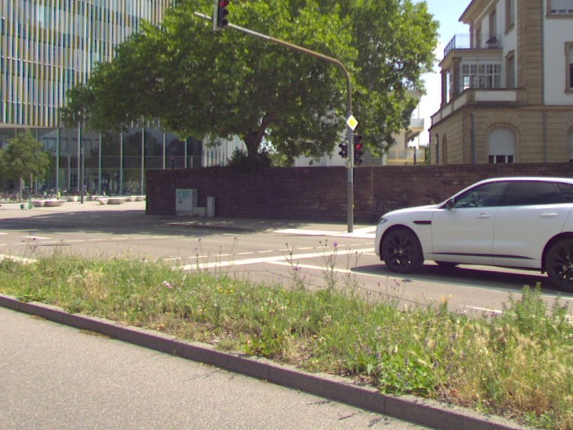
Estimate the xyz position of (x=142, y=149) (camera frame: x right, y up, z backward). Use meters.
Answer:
(-16.44, 7.37, -71.24)

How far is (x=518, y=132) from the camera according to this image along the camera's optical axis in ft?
117

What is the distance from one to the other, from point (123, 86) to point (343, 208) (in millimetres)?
10422

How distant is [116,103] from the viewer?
25618 millimetres

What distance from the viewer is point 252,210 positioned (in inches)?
1142

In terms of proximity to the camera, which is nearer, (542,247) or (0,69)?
(542,247)

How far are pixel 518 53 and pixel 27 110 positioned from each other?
54.1 metres

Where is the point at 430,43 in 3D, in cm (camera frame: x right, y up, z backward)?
(676, 780, -2840)

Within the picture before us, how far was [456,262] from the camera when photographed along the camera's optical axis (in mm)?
10191

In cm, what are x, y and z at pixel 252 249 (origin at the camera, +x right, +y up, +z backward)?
(-78, -79, -1489)

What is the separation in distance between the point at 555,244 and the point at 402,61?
21.2 m

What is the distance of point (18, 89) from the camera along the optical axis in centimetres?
6810

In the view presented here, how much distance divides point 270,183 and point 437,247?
60.7ft

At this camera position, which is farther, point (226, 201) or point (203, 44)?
point (226, 201)

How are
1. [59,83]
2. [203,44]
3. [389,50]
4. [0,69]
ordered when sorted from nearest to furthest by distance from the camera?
[203,44], [389,50], [0,69], [59,83]

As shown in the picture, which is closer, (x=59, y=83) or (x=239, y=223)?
(x=239, y=223)

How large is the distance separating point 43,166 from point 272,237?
39.0m

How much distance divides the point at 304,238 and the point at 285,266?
26.4 ft

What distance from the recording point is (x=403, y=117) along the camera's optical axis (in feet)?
112

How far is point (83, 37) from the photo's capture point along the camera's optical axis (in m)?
73.9

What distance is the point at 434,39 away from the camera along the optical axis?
28.7 metres

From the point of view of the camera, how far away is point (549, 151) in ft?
116

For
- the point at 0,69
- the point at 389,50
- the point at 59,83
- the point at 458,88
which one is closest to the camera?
the point at 389,50
